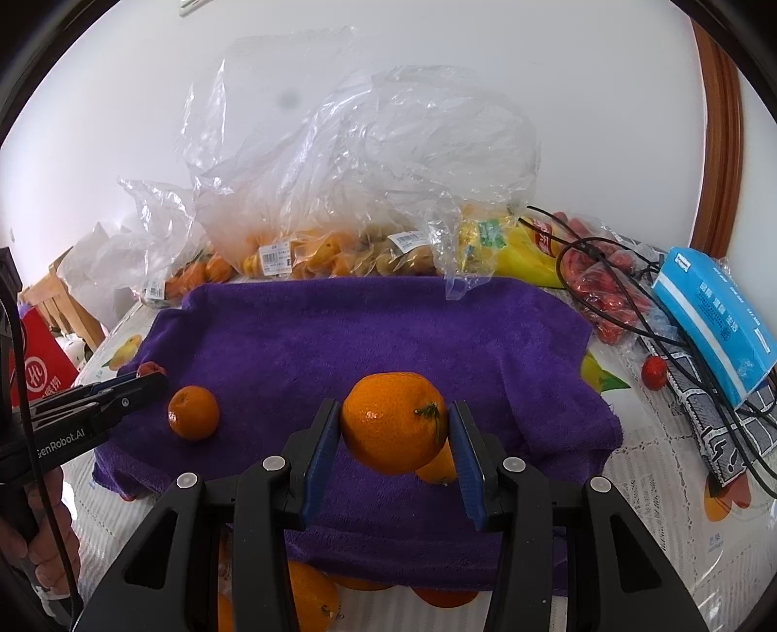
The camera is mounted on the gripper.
[request] Give your best guess for how wide the large tangerine is.
[a] 72 mm
[b] 135 mm
[c] 39 mm
[reply] c
[request] Report the depth value at the large tangerine.
[a] 931 mm
[b] 93 mm
[c] 432 mm
[d] 201 mm
[reply] b
[request] Could you tell me how far apart the large tangerine @ (393, 423) and the lone mandarin @ (194, 412) really are?
[a] 75 mm
[b] 156 mm
[reply] b
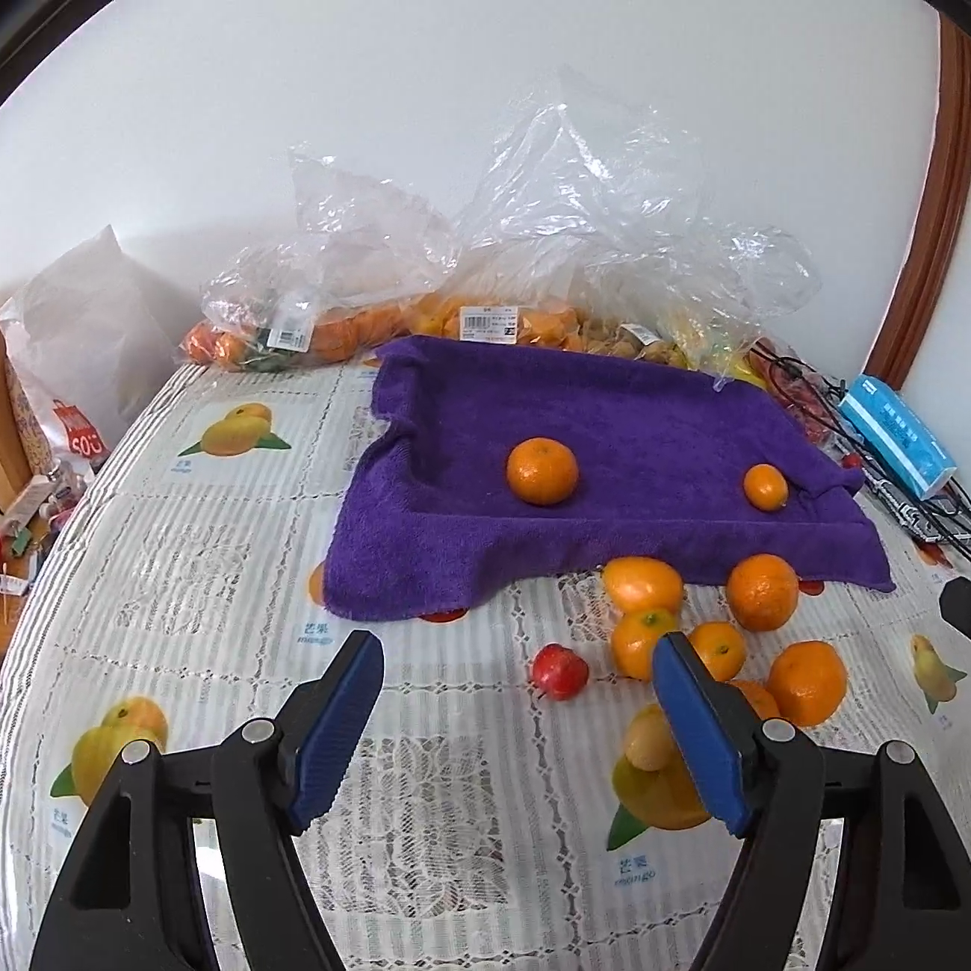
[request] Give your best guess for how wide the red fruit is.
[a] 7 mm
[b] 25 mm
[c] 13 mm
[reply] b
[request] Report the depth value at the red fruit.
[a] 273 mm
[b] 181 mm
[c] 411 mm
[d] 120 mm
[reply] b
[request] Could you tell me how far apart the worktop @ (407, 785) and the purple towel @ (601, 419) really are?
[a] 150 mm
[b] 212 mm
[c] 300 mm
[d] 106 mm
[reply] c
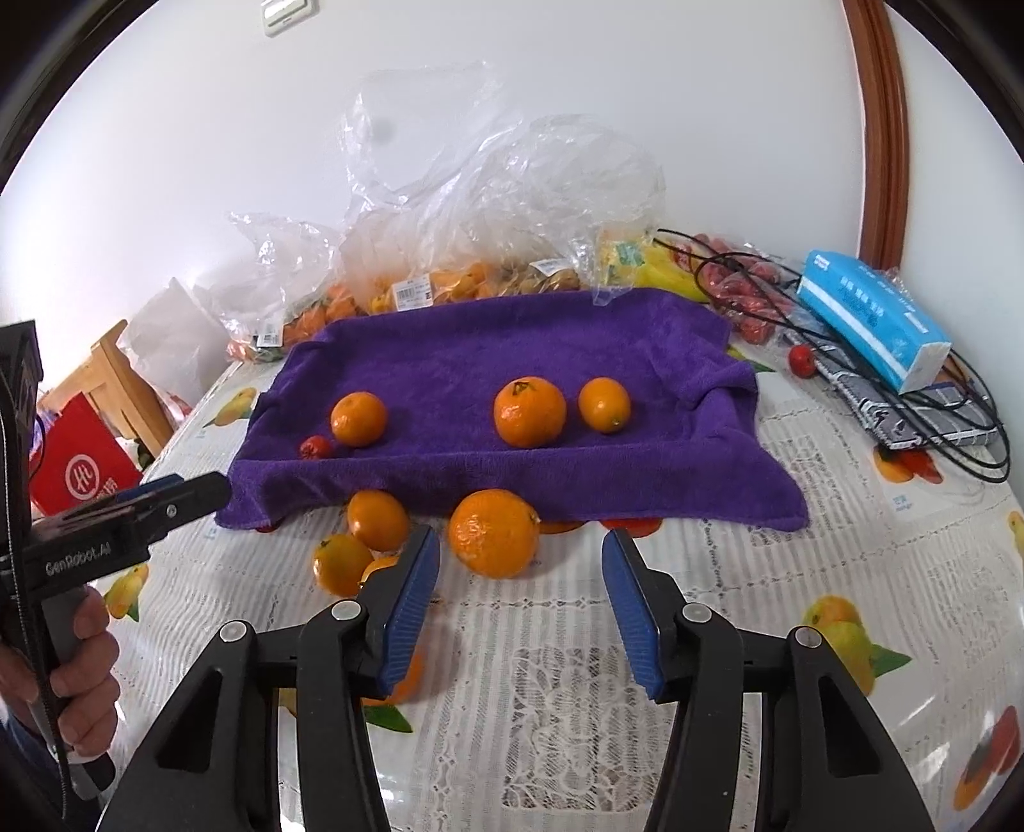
[request] Give your best guess for how wide the small fruit is.
[a] 33 mm
[b] 11 mm
[c] 58 mm
[d] 19 mm
[reply] a
[request] Report the depth value at the small fruit.
[a] 234 mm
[b] 501 mm
[reply] a
[request] Could you tell me how far apart the towel @ (487, 357) and the orange @ (531, 411) really are?
[a] 129 mm
[b] 63 mm
[reply] a
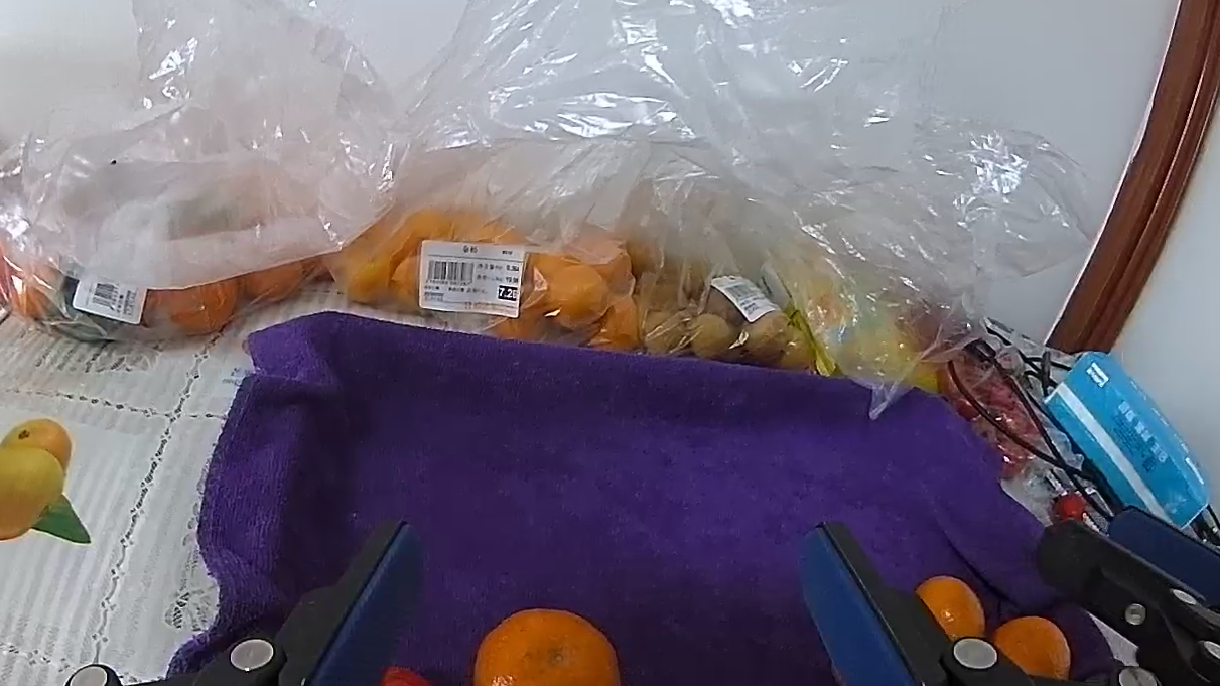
[request] Give your best guess for how wide the price label is.
[a] 37 mm
[b] 100 mm
[c] 164 mm
[d] 61 mm
[reply] a
[request] Report the depth value at the price label.
[a] 173 mm
[b] 314 mm
[c] 572 mm
[reply] b
